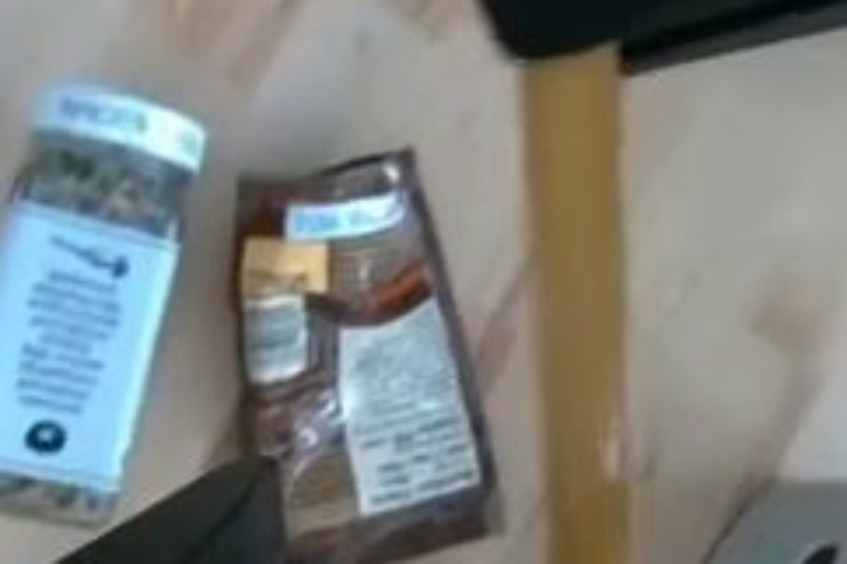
From the camera's view, is the claim 'the brown food packet @ column 362, row 394 is not left of the spice jar' mistaken? Answer: no
In a pixel editor, which arrow, left or right, would you hold to drag a marker placed on the spice jar over to the brown food packet @ column 362, row 394? Answer: right
